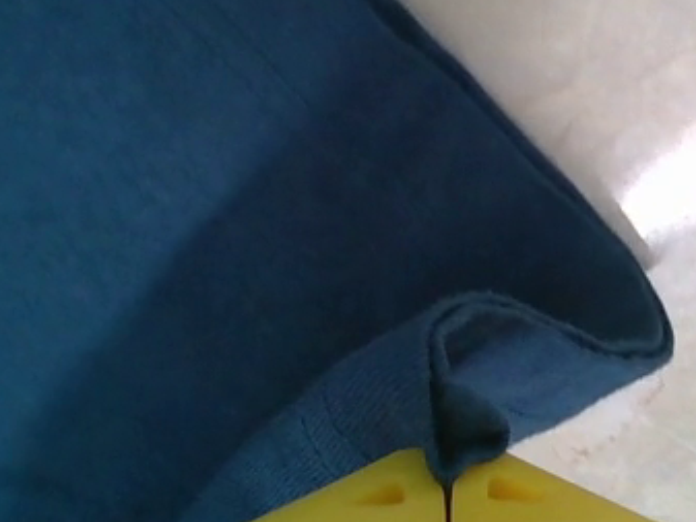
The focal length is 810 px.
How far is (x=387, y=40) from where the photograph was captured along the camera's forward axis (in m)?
0.126

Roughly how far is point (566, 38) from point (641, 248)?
41 mm

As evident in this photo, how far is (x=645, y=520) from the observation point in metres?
0.072

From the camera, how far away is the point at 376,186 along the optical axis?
137mm

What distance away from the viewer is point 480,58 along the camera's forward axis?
0.126m

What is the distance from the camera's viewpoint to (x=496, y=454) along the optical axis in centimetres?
8.7

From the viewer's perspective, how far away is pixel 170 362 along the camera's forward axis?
161 millimetres

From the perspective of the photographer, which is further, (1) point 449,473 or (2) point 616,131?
(2) point 616,131

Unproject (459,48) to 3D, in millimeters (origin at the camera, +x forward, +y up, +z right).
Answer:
(126, 34, 18)

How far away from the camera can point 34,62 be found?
135mm

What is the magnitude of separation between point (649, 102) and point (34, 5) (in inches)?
3.90

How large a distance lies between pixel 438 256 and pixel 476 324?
21 mm

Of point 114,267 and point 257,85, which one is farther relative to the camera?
point 114,267

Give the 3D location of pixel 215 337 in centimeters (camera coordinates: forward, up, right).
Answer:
(15.7, -1.4, -2.4)

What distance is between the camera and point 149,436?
6.73 inches

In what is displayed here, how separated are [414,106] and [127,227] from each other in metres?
0.056

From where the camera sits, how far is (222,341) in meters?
0.157

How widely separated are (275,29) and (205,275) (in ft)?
0.156

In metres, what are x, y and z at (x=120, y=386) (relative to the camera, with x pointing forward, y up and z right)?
(0.166, -0.024, -0.044)

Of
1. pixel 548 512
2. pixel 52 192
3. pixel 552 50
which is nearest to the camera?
pixel 548 512

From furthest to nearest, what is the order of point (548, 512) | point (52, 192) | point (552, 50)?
point (52, 192) → point (552, 50) → point (548, 512)

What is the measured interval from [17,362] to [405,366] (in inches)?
3.56
